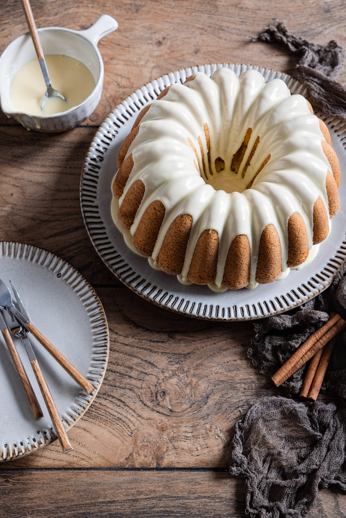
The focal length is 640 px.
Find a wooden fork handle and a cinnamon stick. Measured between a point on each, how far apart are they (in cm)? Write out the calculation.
Wooden fork handle: at (51, 408), depth: about 61.3 cm
Cinnamon stick: at (321, 370), depth: about 66.0 cm
Difference across the image: about 27.2 cm
Depth difference = 66.0 - 61.3 = 4.7 cm
Distance = sqrt(difference across the image^2 + depth difference^2) = sqrt(27.2^2 + 4.7^2) = 27.6 cm
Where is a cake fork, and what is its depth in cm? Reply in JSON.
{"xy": [38, 371], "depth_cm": 62.8}
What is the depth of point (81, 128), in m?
0.751
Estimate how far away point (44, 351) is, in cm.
65.1
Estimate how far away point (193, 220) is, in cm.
60.6
